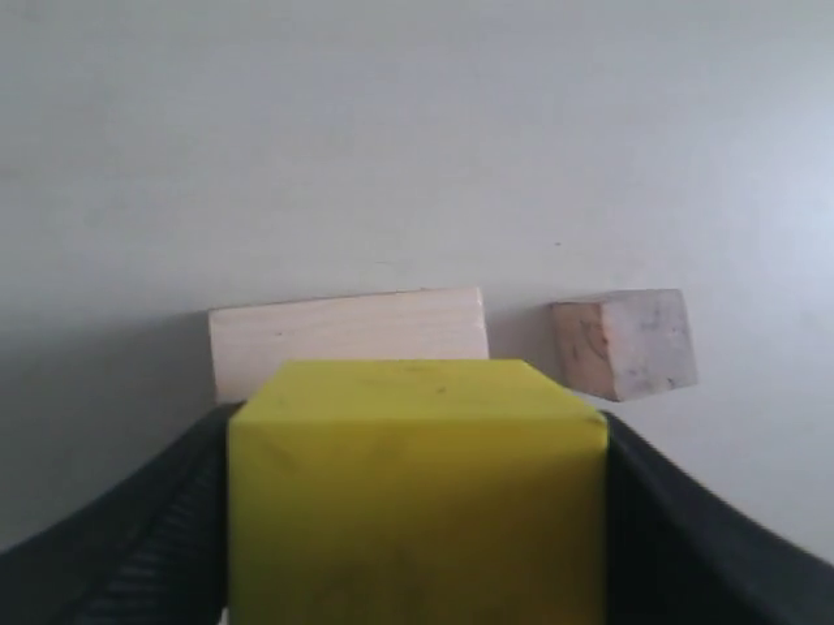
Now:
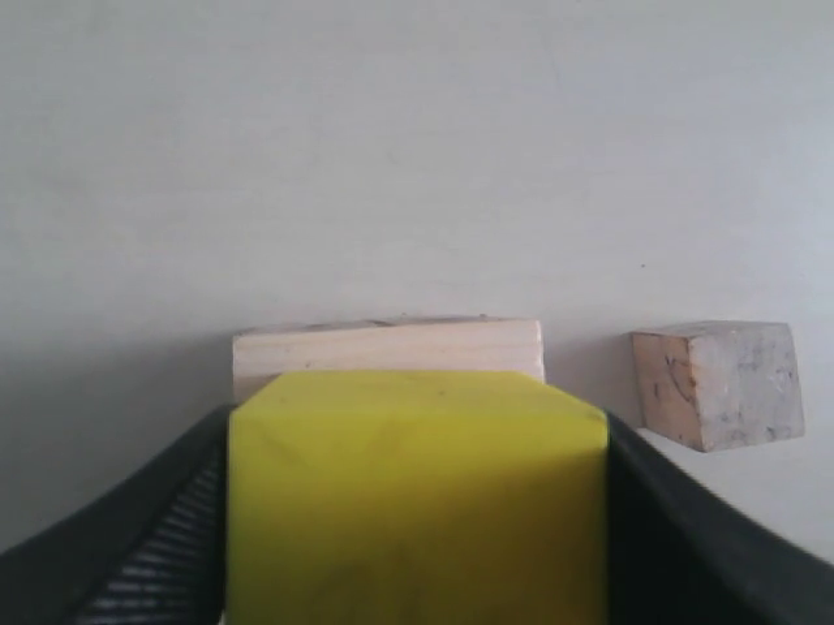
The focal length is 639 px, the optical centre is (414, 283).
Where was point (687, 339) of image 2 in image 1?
[599, 304]
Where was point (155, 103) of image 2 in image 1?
[100, 95]
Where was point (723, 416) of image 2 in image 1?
[632, 370]
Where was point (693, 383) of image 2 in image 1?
[606, 343]
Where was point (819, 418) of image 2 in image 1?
[707, 371]
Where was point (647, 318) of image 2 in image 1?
[563, 290]
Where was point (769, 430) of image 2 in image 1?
[669, 380]
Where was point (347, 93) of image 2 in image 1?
[288, 87]
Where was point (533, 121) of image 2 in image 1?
[460, 115]
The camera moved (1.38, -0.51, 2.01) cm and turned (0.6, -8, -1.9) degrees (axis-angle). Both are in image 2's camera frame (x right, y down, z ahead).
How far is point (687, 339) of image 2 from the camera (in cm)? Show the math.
In image 1: (599, 304)
Lens distortion: small
Without the rotation = (599, 304) rotated by (-0.6, 8, 1.9) degrees = (700, 320)
Parallax in y = 320 - 339 = -19 px
Pixels from centre = 320 - 283 = 37 px
Depth = (focal length * move down - pixels from centre * move ahead) / parallax = (639 * (-0.51) - 37 * 2.01) / (-19) = (-325.89 - 74.37) / (-19) = -400.26 / (-19) = 21.1 cm
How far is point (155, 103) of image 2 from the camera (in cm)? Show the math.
In image 1: (100, 95)
Lens distortion: small
Without the rotation = (100, 95) rotated by (-0.6, 8, 1.9) degrees = (211, 104)
Parallax in x = 211 - 155 = 56 px
Pixels from centre = 211 - 414 = -203 px
Depth = (focal length * move right - pixels from centre * move ahead) / parallax = (639 * 1.38 - (-203) * 2.01) / 56 = (881.82 - (-408.03)) / 56 = 1289.85 / 56 = 23.0 cm
